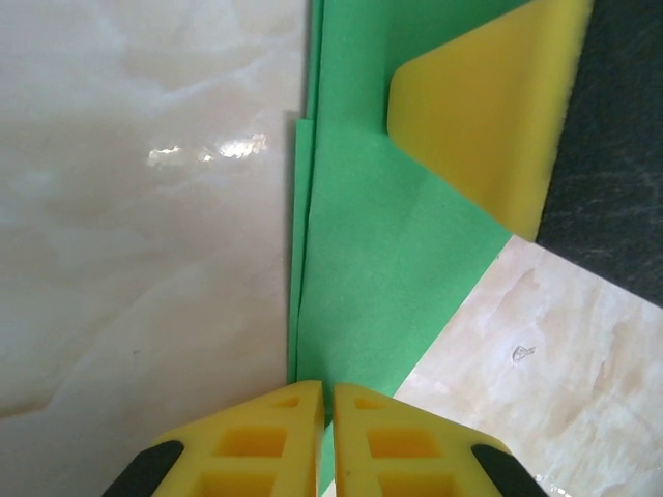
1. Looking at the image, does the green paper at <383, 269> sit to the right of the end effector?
yes
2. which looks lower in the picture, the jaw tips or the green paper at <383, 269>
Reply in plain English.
The jaw tips are lower in the picture.
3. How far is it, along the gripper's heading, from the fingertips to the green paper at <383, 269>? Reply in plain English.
Moving straight along its axis, the tool tip reaches the level of the green paper at <383, 269> after 15 millimetres.
